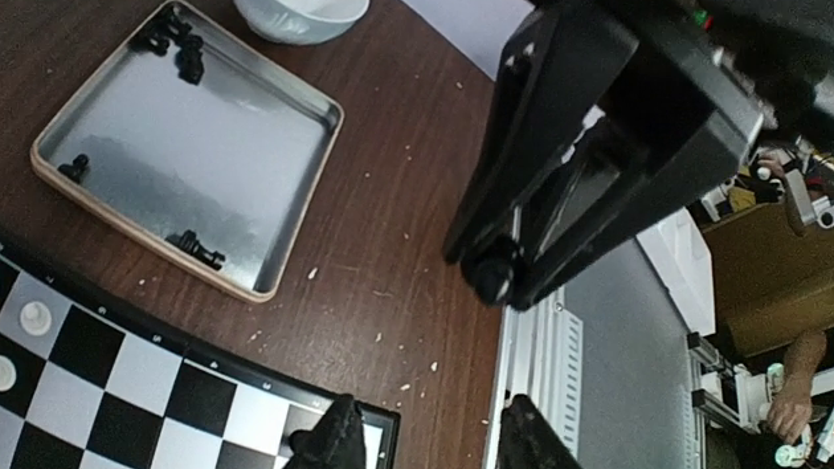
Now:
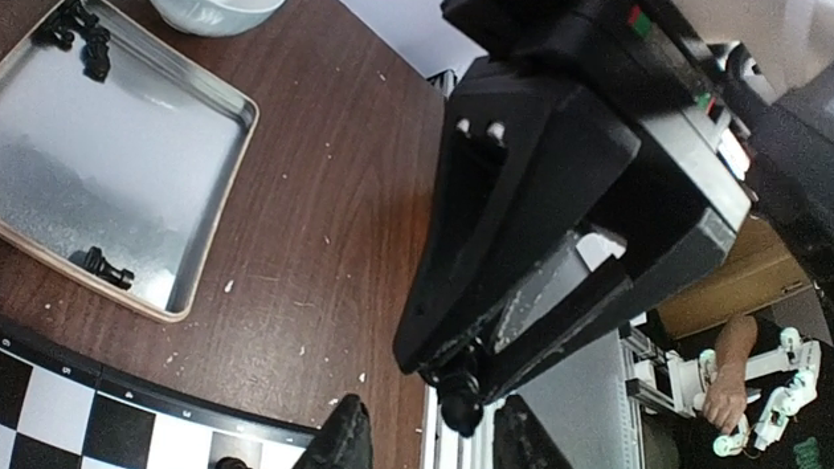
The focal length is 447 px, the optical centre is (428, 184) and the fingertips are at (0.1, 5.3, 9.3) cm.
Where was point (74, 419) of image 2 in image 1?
[160, 383]
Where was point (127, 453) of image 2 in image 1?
[207, 418]
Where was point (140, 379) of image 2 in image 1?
[225, 352]
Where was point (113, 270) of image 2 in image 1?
[205, 252]
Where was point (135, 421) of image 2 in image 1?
[217, 390]
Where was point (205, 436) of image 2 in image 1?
[282, 408]
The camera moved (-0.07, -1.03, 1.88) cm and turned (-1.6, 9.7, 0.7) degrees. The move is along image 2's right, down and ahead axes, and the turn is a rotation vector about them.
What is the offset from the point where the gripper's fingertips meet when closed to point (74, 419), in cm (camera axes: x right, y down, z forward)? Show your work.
Same point in image 1: (160, 383)
Lens distortion: too large to triangulate
Depth by eye ≈ 13.8 cm
Right of the camera ≈ -16.0 cm
Down from the camera ≈ 10.6 cm
From the fingertips = (right, down, depth) - fingertips = (-16.0, 10.6, 13.8) - (0.1, 5.3, 9.3) = (-16.1, 5.3, 4.5) cm
Between the fingers? no
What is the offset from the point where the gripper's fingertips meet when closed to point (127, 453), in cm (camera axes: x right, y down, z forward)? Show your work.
Same point in image 1: (207, 418)
Lens distortion: too large to triangulate
Depth by eye ≈ 14.9 cm
Right of the camera ≈ -14.0 cm
Down from the camera ≈ 12.6 cm
From the fingertips = (right, down, depth) - fingertips = (-14.0, 12.6, 14.9) - (0.1, 5.3, 9.3) = (-14.1, 7.3, 5.6) cm
Between the fingers? no
